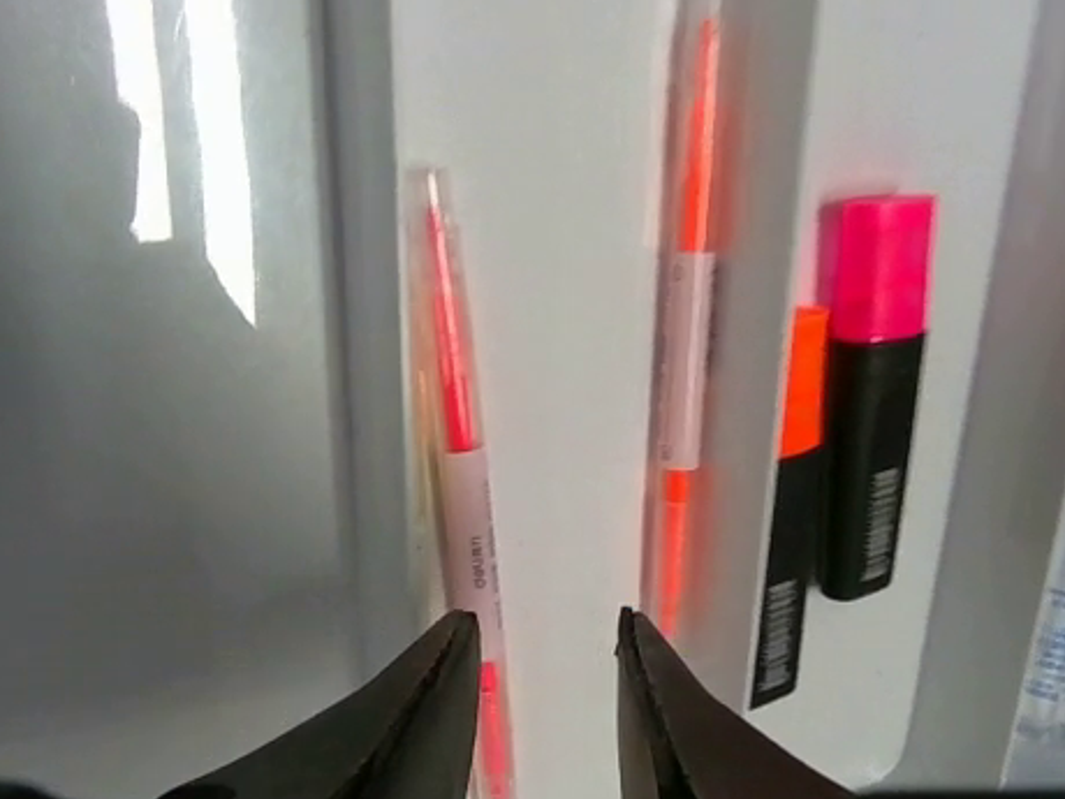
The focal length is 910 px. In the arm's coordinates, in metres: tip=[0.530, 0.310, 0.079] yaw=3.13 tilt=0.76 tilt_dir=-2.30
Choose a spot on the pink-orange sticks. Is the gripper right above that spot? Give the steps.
Pink-orange sticks: pixel (457, 545)
Going straight down, the gripper lands at: (431, 546)
Offset right in the picture ≈ 0.005 m
Offset up in the picture ≈ 0.000 m
Picture right, in the arm's axes = (cos(yaw), sin(yaw)) = (cos(3.13), sin(3.13)) = (-1.000, 0.012)
Picture up, in the arm's axes = (-sin(yaw), cos(yaw)) = (-0.012, -1.000)
Move = offset right × picture right + offset up × picture up = 0.005 × (-1.000, 0.012) + 0.000 × (-0.012, -1.000) = (-0.005, 0.000) m
New position = tip + move = (0.530, 0.310) + (-0.005, 0.000) = (0.525, 0.310) m
Length of the move = √((-0.005)² + 0.000²) = 0.005 m
Lined up (within 0.02 m)? 0.005 < 0.02, so yes
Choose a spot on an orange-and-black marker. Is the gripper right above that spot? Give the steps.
Orange-and-black marker: pixel (790, 522)
Going straight down, the gripper lands at: (431, 546)
Offset right in the picture ≈ 0.088 m
Offset up in the picture ≈ -0.006 m (measured parallel to the ground, though from here the point appears above the landing spot)
Picture right, in the arm's axes = (cos(yaw), sin(yaw)) = (cos(3.13), sin(3.13)) = (-1.000, 0.012)
Picture up, in the arm's axes = (-sin(yaw), cos(yaw)) = (-0.012, -1.000)
Move = offset right × picture right + offset up × picture up = 0.088 × (-1.000, 0.012) + (-0.006) × (-0.012, -1.000) = (-0.088, 0.007) m
New position = tip + move = (0.530, 0.310) + (-0.088, 0.007) = (0.442, 0.317) m
Length of the move = √((-0.088)² + 0.007²) = 0.088 m
Lined up (within 0.02 m)? 0.088 ≥ 0.02, so no
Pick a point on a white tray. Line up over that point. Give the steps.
White tray: pixel (955, 311)
Going straight down, the gripper lands at: (431, 546)
Offset right in the picture ≈ 0.155 m
Offset up in the picture ≈ 0.041 m
Picture right, in the arm's axes = (cos(yaw), sin(yaw)) = (cos(3.13), sin(3.13)) = (-1.000, 0.012)
Picture up, in the arm's axes = (-sin(yaw), cos(yaw)) = (-0.012, -1.000)
Move = offset right × picture right + offset up × picture up = 0.155 × (-1.000, 0.012) + 0.041 × (-0.012, -1.000) = (-0.155, -0.039) m
New position = tip + move = (0.530, 0.310) + (-0.155, -0.039) = (0.375, 0.271) m
Length of the move = √((-0.155)² + (-0.039)²) = 0.160 m
Lined up before moving (within 0.02 m)? 0.160 ≥ 0.02, so no
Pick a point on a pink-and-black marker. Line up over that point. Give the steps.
Pink-and-black marker: pixel (867, 406)
Going straight down, the gripper lands at: (431, 546)
Offset right in the picture ≈ 0.110 m
Offset up in the picture ≈ 0.020 m
Picture right, in the arm's axes = (cos(yaw), sin(yaw)) = (cos(3.13), sin(3.13)) = (-1.000, 0.012)
Picture up, in the arm's axes = (-sin(yaw), cos(yaw)) = (-0.012, -1.000)
Move = offset right × picture right + offset up × picture up = 0.110 × (-1.000, 0.012) + 0.020 × (-0.012, -1.000) = (-0.110, -0.019) m
New position = tip + move = (0.530, 0.310) + (-0.110, -0.019) = (0.420, 0.291) m
Length of the move = √((-0.110)² + (-0.019)²) = 0.112 m
Lined up before moving (within 0.02 m)? 0.112 ≥ 0.02, so no
